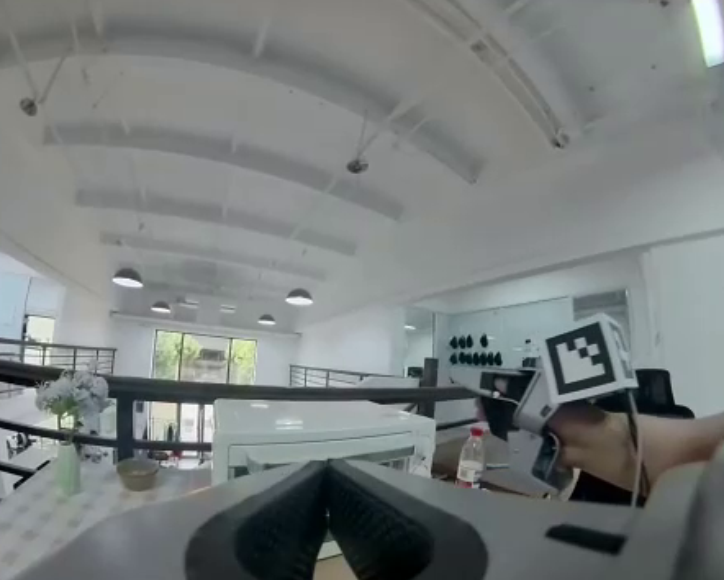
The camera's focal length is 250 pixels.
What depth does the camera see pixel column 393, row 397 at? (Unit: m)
~1.11 metres
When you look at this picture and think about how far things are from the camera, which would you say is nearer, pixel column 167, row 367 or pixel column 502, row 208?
pixel column 502, row 208
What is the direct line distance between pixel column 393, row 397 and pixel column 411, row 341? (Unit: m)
~3.96 metres
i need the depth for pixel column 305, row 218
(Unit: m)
~4.15 metres
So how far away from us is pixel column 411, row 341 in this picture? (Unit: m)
~4.94 metres
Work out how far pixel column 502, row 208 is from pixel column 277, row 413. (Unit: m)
~3.37 metres
